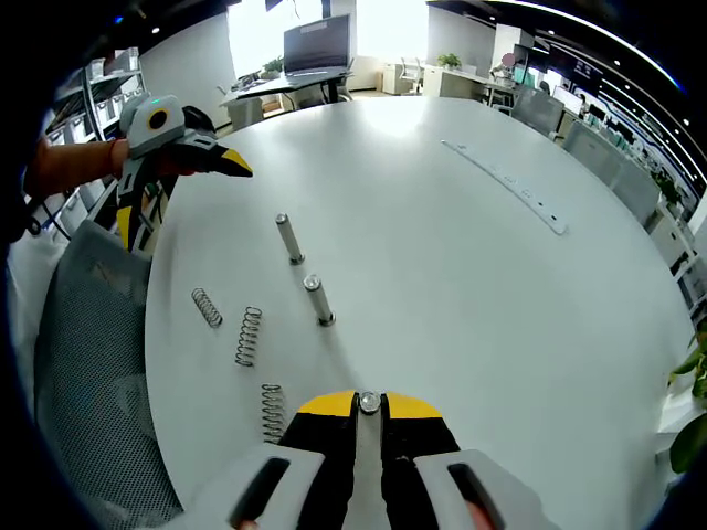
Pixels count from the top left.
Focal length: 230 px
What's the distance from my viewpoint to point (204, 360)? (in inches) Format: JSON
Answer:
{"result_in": 6.8}
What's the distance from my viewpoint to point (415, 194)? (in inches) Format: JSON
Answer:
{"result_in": 11.6}
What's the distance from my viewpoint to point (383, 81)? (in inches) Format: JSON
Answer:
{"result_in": 122.8}
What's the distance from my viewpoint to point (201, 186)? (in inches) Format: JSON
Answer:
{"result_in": 13.6}
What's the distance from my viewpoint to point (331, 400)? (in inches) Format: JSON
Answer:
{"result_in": 3.6}
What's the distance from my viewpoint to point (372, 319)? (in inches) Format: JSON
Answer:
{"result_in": 7.8}
